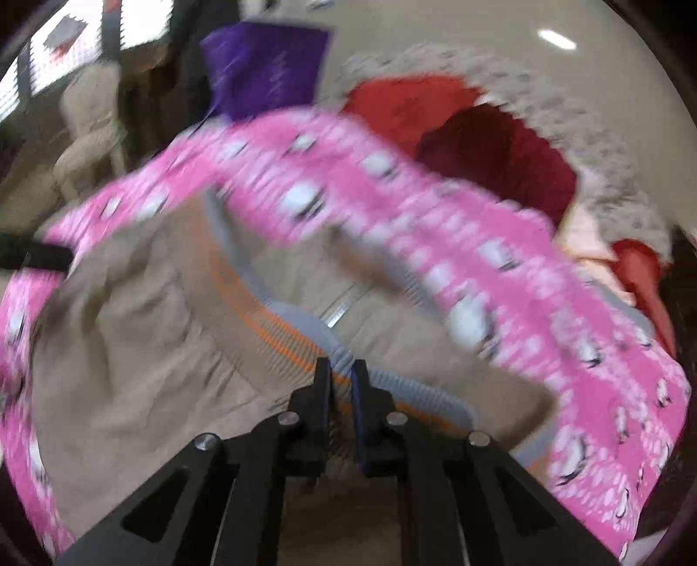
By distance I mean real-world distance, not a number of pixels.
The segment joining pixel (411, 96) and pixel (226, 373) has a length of 74.4cm.
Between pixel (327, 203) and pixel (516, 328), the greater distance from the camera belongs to pixel (327, 203).
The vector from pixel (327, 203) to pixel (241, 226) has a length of 8.0cm.
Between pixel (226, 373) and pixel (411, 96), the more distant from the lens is pixel (411, 96).
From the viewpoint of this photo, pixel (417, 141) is 56.9cm away.
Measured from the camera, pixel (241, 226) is 21.8cm away.
